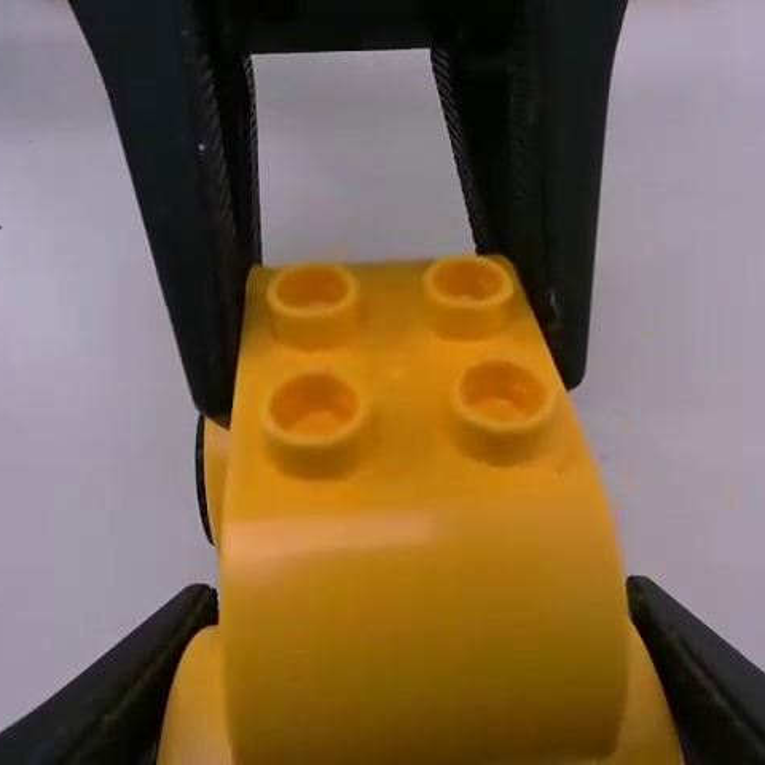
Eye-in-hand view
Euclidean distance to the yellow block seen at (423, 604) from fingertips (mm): 47
